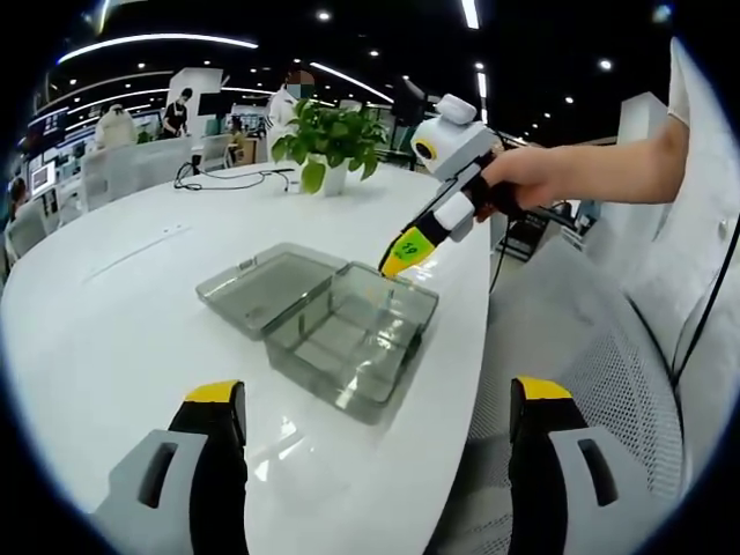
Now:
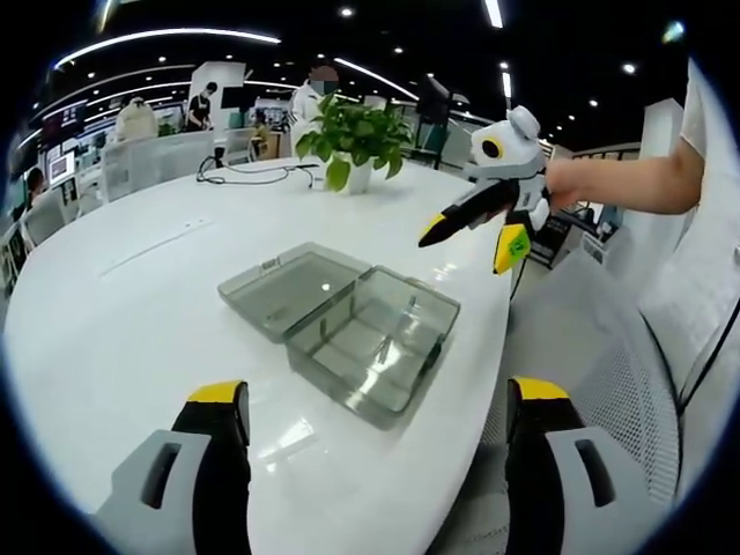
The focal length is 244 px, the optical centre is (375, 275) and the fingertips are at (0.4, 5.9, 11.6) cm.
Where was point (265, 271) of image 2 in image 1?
[242, 271]
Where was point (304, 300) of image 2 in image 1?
[282, 297]
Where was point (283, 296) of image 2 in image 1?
[261, 295]
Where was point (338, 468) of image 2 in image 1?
[326, 466]
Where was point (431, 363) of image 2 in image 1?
[413, 354]
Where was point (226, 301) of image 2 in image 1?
[204, 302]
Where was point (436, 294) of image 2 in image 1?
[414, 287]
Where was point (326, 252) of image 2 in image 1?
[302, 251]
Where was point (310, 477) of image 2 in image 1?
[299, 476]
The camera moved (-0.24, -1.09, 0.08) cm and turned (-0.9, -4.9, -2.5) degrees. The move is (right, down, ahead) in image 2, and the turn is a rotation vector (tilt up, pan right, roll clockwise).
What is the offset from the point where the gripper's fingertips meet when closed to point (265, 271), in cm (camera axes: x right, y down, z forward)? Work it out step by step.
Same point in image 1: (242, 271)
Lens distortion: too large to triangulate
Depth: about 28.4 cm
Right of the camera: about -13.8 cm
Down from the camera: about -0.6 cm
Offset = (right, down, depth) - fingertips = (-13.8, -0.6, 28.4) - (0.4, 5.9, 11.6) = (-14.2, -6.5, 16.8) cm
Between the fingers? no
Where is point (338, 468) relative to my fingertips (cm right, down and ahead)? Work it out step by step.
Same point in image 1: (326, 466)
Lens distortion: too large to triangulate
Depth: about 14.0 cm
Right of the camera: about -2.8 cm
Down from the camera: about 14.6 cm
Offset = (right, down, depth) - fingertips = (-2.8, 14.6, 14.0) - (0.4, 5.9, 11.6) = (-3.2, 8.7, 2.4) cm
Between the fingers? no
